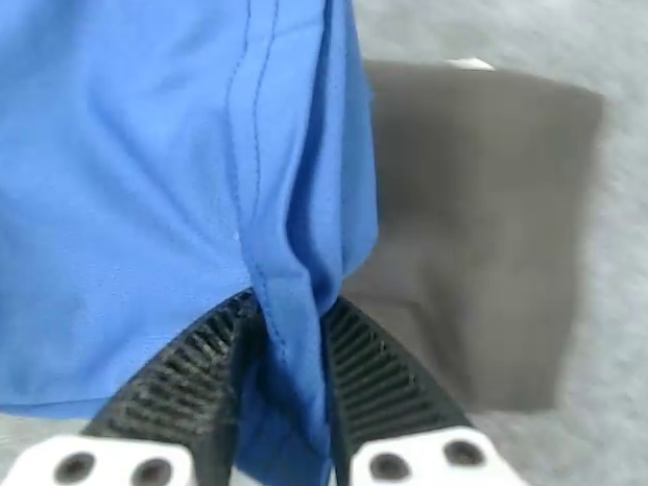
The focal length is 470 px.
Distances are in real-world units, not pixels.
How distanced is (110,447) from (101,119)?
8.2 cm

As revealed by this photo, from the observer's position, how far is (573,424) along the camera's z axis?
27.8 centimetres

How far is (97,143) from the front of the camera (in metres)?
0.123

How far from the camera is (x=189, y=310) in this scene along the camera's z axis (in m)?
0.136

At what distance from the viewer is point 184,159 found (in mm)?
120

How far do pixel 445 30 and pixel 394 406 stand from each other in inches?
8.78

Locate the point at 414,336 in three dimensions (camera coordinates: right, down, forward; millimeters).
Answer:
(50, 52, 264)

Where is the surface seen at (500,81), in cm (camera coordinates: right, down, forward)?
(9.3, -8.5, 25.2)

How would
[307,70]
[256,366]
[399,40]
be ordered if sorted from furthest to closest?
[399,40] > [256,366] > [307,70]

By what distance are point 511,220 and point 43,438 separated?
282mm

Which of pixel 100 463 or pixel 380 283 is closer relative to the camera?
pixel 100 463

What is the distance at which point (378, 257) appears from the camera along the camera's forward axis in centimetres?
25.6

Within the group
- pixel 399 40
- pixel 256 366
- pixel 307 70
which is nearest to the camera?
pixel 307 70

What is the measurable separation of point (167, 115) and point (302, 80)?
0.038 metres

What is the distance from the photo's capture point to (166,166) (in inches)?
4.78

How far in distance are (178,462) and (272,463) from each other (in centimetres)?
6.0

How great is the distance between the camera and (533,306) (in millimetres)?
267

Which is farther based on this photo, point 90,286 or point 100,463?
point 90,286

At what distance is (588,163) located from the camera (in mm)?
263

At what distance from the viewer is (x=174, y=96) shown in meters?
0.115

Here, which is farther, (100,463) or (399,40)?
(399,40)

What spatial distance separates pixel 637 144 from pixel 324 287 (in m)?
0.237

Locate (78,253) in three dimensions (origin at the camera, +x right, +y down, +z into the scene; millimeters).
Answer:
(-70, 3, 135)
